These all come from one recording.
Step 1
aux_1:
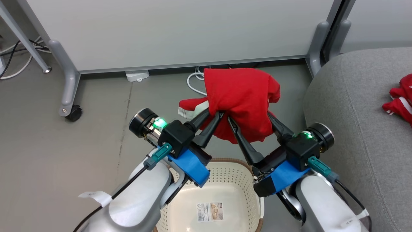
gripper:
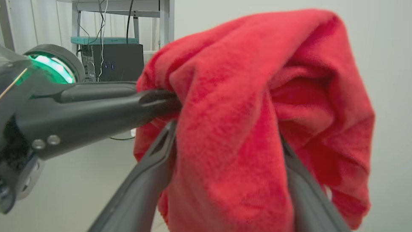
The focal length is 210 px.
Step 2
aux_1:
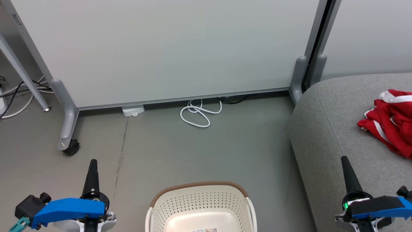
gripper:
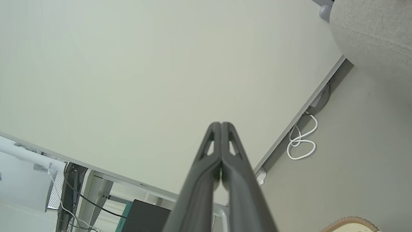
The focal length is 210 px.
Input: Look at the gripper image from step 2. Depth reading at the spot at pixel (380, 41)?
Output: around 24.7 cm
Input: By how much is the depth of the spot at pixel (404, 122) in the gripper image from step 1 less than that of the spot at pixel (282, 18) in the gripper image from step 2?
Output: 17.2 cm
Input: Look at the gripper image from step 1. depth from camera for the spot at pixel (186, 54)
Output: around 8.4 cm
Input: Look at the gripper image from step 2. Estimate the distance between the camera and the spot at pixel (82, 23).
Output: around 66.1 cm
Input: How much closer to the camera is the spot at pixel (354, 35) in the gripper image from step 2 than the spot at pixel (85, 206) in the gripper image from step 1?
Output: 47.1 cm
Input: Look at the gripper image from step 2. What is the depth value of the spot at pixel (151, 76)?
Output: around 73.7 cm
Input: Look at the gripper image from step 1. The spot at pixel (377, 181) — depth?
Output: around 52.9 cm
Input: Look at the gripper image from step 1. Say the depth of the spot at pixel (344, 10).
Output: around 48.0 cm
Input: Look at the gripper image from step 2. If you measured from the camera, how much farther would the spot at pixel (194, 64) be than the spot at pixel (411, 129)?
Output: around 25.8 cm
